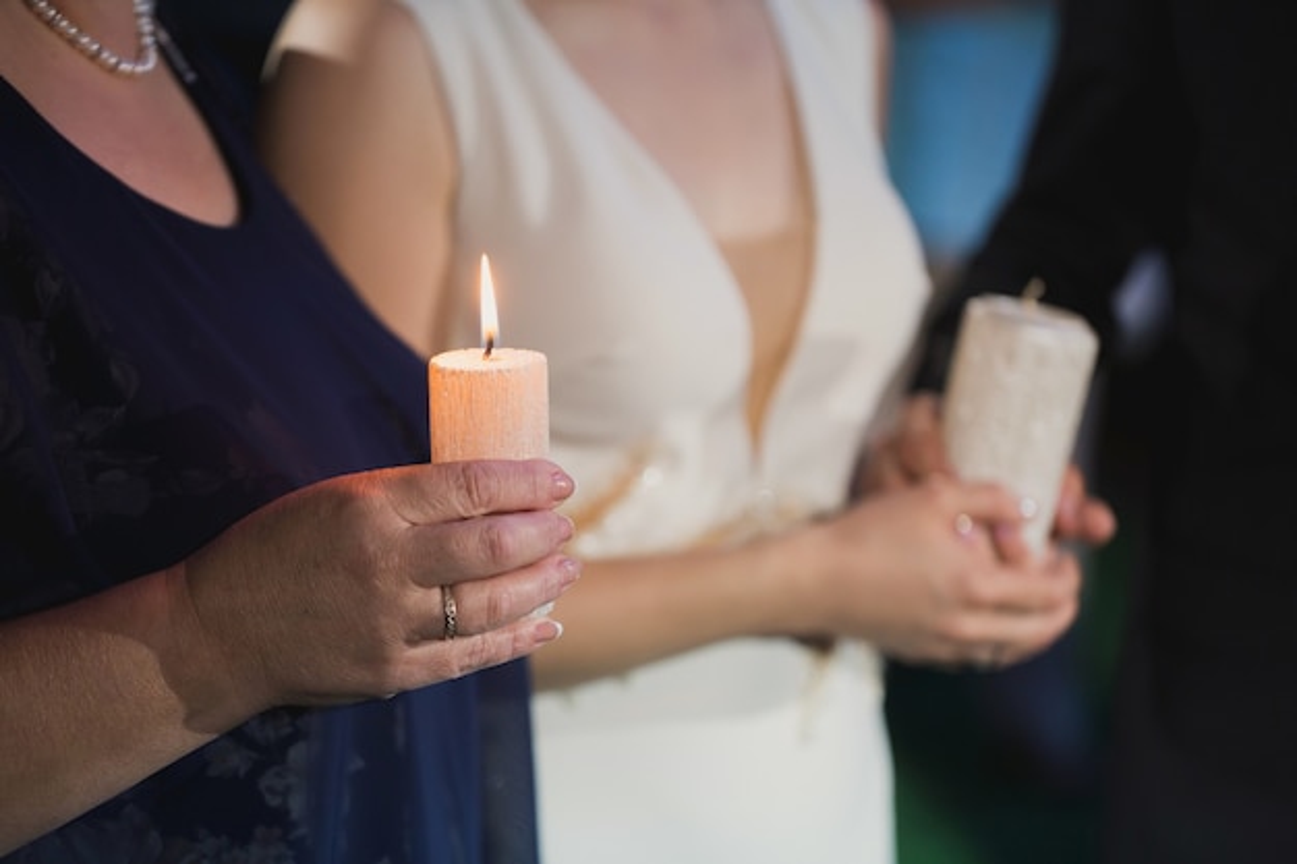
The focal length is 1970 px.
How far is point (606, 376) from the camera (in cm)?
107.9
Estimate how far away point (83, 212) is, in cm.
82.5
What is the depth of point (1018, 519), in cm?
106.5
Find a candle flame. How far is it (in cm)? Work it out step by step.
Location: (487, 309)
Edge pixels: (485, 253), (490, 355)
Apparent size = √((490 − 485)² + (355 − 253)²) = 102 px
Physical size ≈ 4.0 cm
Distance from the camera = focal length × physical size ÷ apparent size = 1970 × 4.0 ÷ 102 = 77.3 cm
